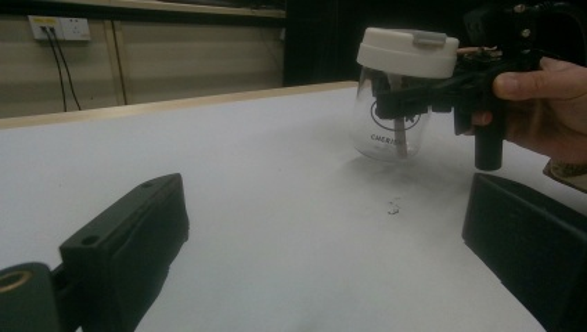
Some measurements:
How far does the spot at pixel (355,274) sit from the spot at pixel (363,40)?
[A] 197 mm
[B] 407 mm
A
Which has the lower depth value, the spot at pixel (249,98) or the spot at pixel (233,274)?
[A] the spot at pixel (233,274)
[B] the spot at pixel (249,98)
A
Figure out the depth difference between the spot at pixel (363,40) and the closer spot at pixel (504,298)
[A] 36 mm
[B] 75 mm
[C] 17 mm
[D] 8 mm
B
